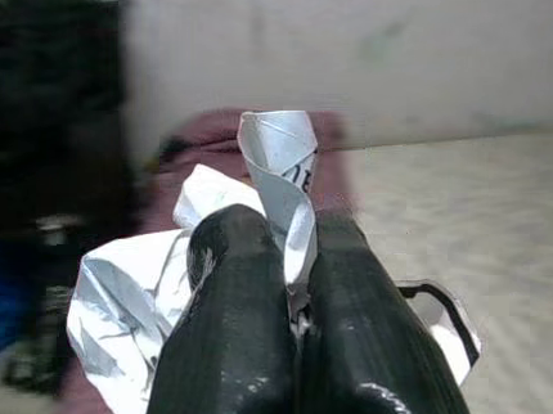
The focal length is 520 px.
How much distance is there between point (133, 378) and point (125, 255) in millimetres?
25

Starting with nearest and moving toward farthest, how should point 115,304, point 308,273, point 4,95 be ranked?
point 308,273 → point 115,304 → point 4,95

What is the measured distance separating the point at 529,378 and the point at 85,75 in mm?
906

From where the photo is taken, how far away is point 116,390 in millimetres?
100

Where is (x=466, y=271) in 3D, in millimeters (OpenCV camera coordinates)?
(304, 105, 867)

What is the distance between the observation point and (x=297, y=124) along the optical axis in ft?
0.339

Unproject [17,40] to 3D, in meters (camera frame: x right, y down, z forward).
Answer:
(-0.476, -0.305, 0.932)

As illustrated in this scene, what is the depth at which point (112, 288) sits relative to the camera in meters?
0.106

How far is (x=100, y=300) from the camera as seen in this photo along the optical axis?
10.6 cm

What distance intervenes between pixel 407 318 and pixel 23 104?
3.454ft

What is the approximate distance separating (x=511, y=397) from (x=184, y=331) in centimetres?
66.4

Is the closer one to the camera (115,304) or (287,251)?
(287,251)

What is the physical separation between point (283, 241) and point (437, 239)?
36.24 inches

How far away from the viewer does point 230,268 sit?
0.225 feet

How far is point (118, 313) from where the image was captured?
4.16 inches

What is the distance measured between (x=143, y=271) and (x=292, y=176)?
0.038 metres

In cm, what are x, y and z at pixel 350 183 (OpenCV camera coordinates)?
(16.8, -5.4, 122.5)

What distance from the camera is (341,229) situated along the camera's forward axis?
3.17 inches

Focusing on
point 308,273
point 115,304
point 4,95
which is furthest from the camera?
point 4,95

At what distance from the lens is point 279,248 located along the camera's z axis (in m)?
0.077

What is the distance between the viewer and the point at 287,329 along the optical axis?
0.063 metres
